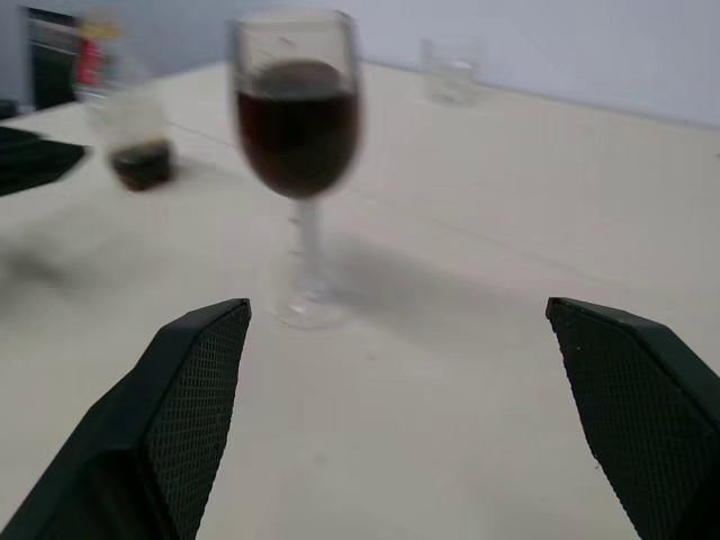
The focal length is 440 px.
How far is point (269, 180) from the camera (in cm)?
24.4
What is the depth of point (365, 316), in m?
0.300
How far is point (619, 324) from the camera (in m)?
0.078
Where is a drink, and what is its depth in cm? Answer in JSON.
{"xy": [141, 165], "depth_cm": 42.3}
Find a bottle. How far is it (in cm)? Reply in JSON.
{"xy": [116, 90], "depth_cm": 38.8}
